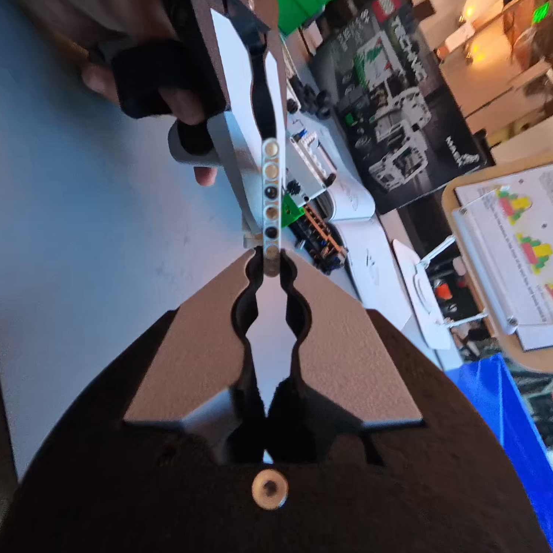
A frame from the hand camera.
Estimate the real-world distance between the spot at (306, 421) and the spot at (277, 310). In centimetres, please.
18.9
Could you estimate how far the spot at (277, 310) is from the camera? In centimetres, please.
26.3
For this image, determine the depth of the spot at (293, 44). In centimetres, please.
60.6
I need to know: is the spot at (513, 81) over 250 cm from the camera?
Yes
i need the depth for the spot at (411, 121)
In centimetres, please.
55.3
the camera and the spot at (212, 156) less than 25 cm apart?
Yes
